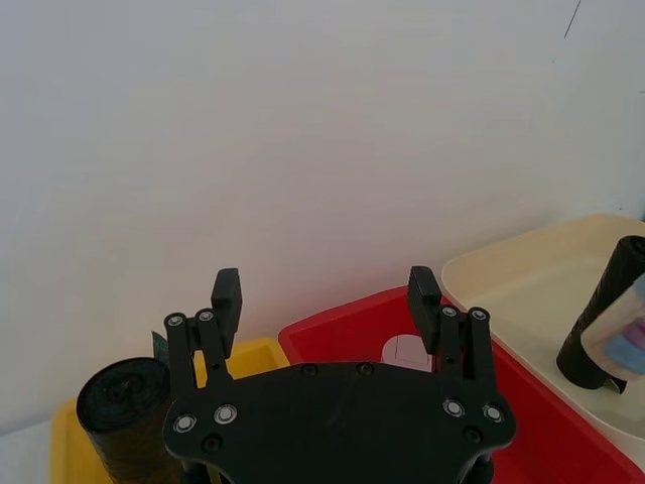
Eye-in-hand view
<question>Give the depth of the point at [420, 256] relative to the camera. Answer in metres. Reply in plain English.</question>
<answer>I'd estimate 0.512 metres.</answer>
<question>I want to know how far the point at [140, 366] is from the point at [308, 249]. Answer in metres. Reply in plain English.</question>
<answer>approx 0.231 metres</answer>
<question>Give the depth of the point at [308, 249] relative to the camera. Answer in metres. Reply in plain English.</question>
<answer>Looks like 0.425 metres.</answer>
